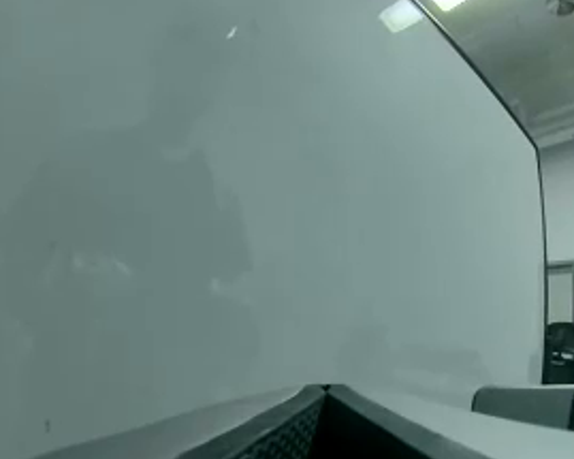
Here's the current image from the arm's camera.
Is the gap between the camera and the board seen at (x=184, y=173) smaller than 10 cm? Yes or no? no
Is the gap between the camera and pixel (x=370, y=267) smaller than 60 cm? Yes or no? yes
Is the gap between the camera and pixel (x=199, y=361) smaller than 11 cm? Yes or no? no
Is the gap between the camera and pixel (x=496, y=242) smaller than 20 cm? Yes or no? no
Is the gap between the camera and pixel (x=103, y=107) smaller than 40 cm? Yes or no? yes
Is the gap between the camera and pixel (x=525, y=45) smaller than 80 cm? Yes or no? no
